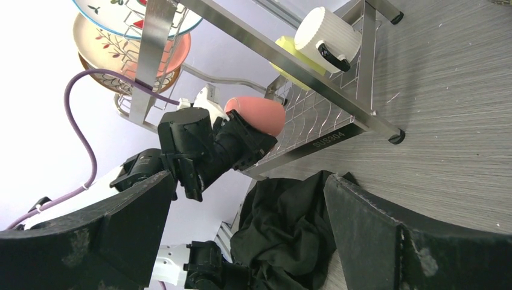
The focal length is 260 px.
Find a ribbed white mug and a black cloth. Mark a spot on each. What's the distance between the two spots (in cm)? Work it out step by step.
Ribbed white mug: pixel (328, 39), depth: about 45.4 cm
Black cloth: pixel (283, 244), depth: about 39.2 cm
Difference across the image: about 34.6 cm
Depth difference = 45.4 - 39.2 = 6.2 cm
Straight-line distance = sqrt(difference across the image^2 + depth difference^2) = sqrt(34.6^2 + 6.2^2) = 35.2 cm
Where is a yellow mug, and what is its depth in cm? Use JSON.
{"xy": [288, 41], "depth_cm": 52.3}
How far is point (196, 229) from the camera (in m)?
0.827
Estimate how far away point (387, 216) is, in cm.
8.5
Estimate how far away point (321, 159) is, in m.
0.522
